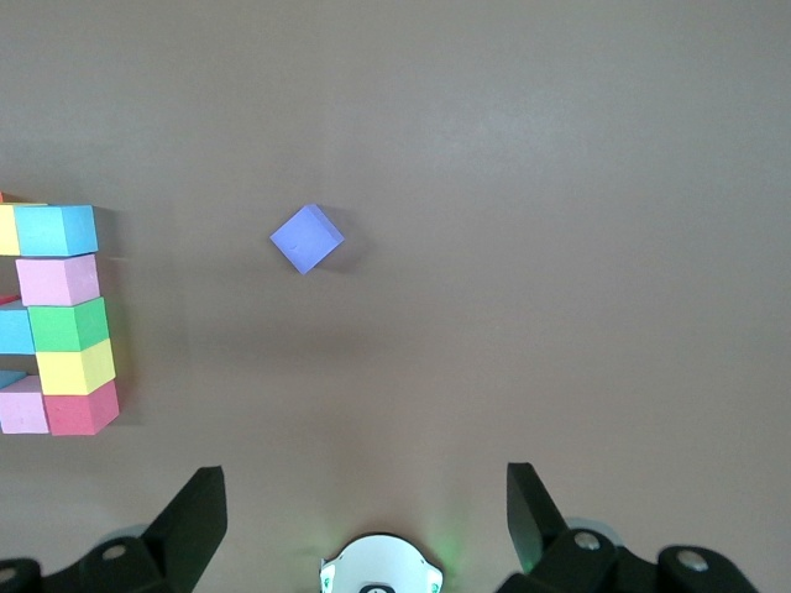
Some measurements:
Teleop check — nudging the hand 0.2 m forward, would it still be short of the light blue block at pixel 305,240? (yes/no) Yes
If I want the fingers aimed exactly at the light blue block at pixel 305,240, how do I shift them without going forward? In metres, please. 0.095 left and 0.081 up
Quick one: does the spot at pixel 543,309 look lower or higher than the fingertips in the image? Higher
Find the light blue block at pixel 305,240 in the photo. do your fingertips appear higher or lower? Lower
